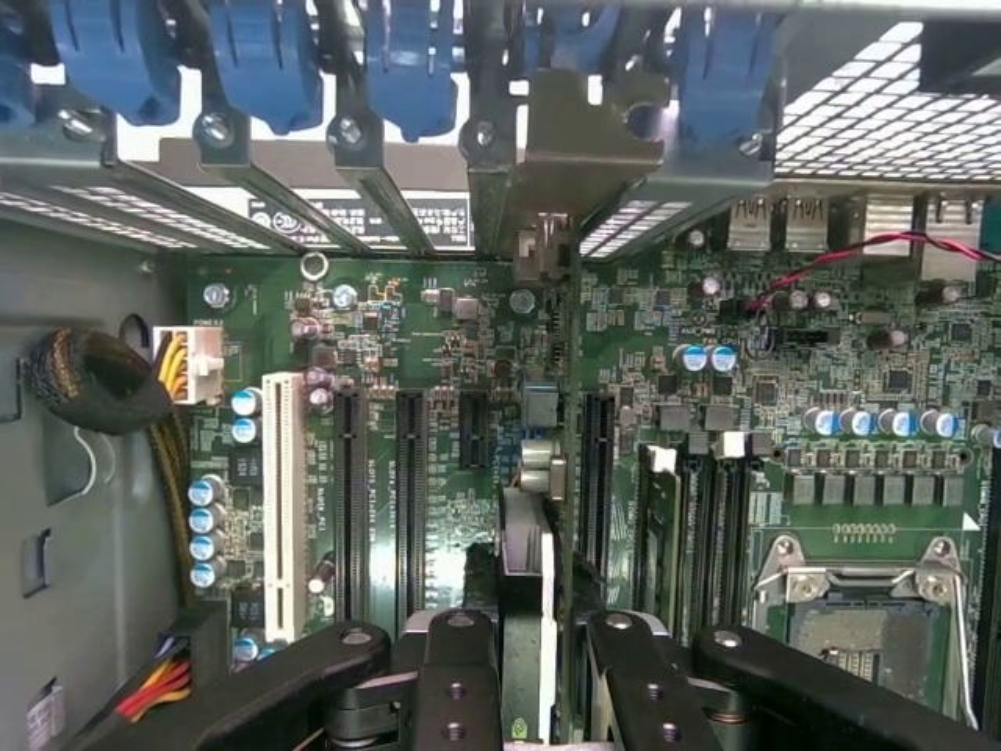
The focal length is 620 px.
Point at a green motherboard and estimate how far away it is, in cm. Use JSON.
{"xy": [468, 337], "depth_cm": 20.4}
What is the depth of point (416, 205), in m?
0.130
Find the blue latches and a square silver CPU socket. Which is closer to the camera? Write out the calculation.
Blue latches: at (258, 64), depth ≈ 7.8 cm
Square silver CPU socket: at (861, 601), depth ≈ 21.2 cm
Comparison: 7.8 < 21.2
Answer: blue latches
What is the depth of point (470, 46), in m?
0.085
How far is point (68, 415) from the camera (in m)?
0.141
